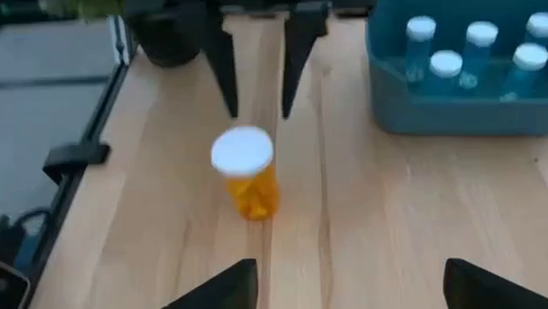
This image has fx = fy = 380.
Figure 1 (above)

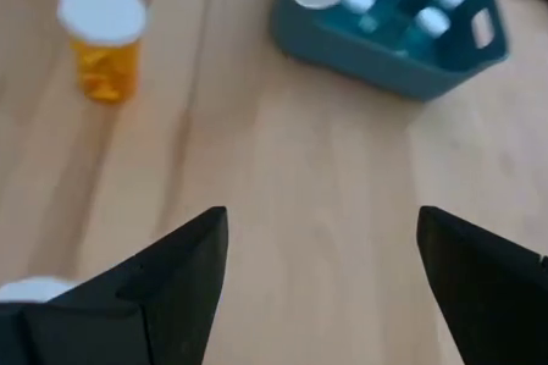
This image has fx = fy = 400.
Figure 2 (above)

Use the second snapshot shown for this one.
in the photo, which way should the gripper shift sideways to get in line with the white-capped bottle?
Right
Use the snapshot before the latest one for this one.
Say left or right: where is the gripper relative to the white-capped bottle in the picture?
Left
